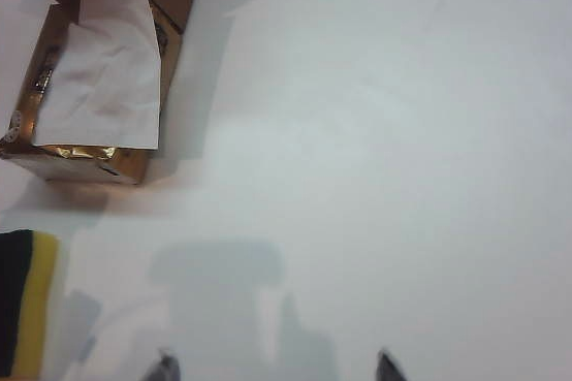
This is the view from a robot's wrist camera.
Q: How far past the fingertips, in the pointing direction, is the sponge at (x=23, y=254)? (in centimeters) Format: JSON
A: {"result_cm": 19.8}
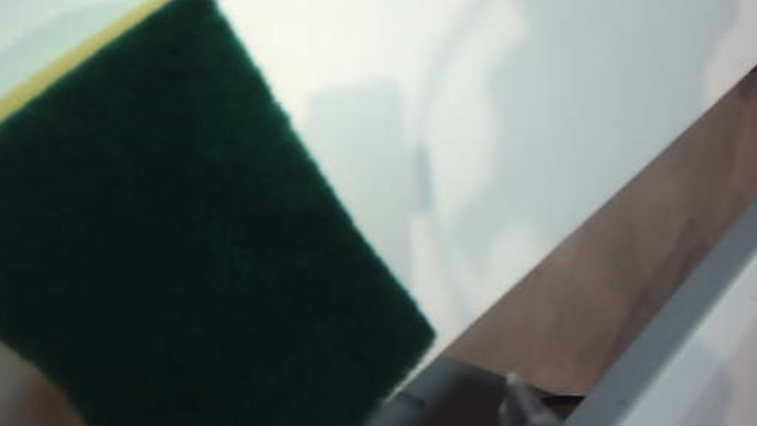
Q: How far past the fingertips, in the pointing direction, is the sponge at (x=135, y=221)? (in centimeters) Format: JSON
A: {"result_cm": 3.7}
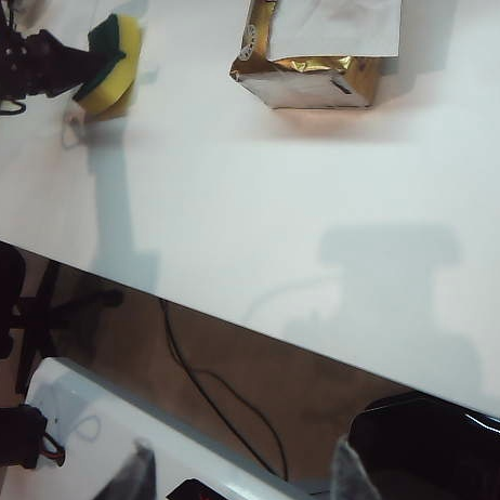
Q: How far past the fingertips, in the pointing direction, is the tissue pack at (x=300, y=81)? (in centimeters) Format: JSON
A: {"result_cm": 28.6}
